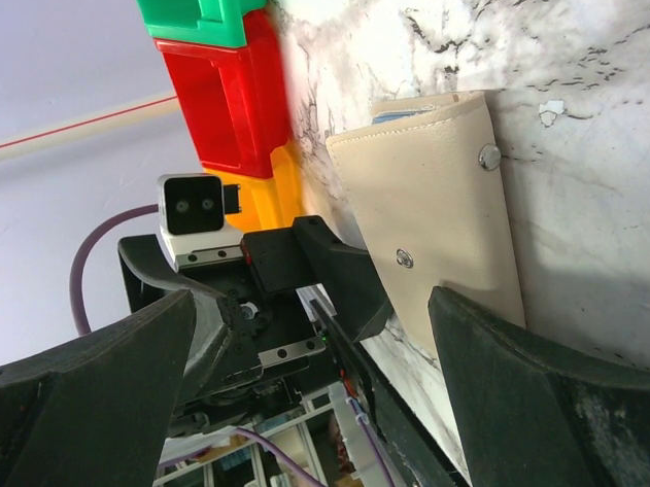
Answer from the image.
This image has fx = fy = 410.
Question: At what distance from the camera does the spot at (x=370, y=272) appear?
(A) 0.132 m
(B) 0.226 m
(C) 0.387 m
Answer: B

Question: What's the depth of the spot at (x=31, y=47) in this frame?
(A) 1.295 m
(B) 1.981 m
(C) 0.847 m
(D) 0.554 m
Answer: D

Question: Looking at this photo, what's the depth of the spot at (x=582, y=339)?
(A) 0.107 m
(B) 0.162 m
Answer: A

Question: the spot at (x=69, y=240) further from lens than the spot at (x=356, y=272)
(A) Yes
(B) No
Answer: A

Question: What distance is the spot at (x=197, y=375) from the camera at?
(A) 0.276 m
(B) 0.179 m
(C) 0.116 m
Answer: B

